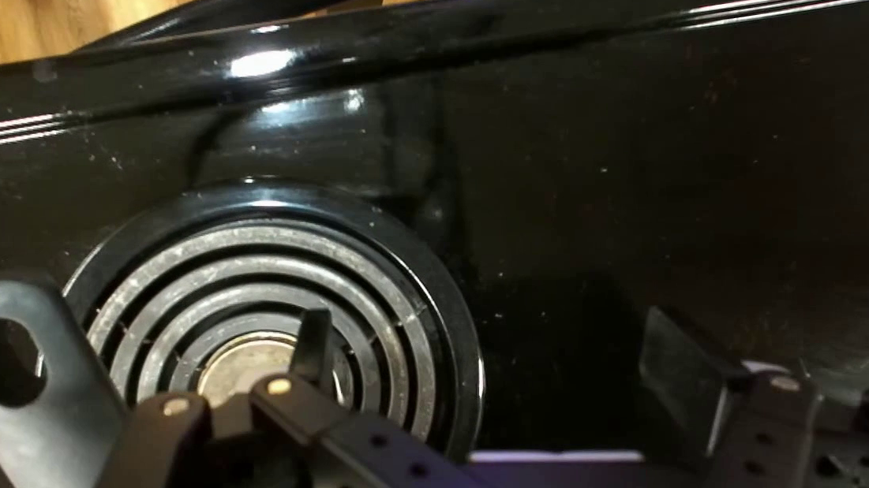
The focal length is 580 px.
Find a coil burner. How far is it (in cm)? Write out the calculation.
Pixel: (196, 288)
Opposite edges: (76, 274), (474, 337)
Size in pixels = √((474 - 76)² + (337 - 274)²) = 403 px
True size ≈ 16.7 cm
Distance = focal length × true size / size in pixels = 580 × 16.7 / 403 = 24.0 cm
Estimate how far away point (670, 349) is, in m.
0.148
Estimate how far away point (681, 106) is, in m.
0.259
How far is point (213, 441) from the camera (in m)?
0.108
